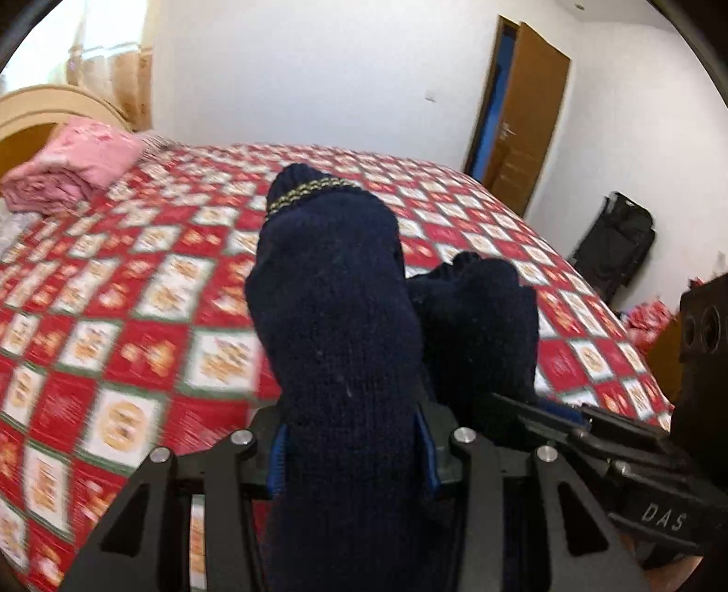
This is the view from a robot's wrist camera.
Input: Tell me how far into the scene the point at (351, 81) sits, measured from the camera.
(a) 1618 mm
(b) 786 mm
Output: a
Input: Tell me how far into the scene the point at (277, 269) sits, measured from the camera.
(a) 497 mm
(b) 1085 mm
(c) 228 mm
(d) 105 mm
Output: d
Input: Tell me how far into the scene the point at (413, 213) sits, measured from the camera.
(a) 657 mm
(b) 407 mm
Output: a
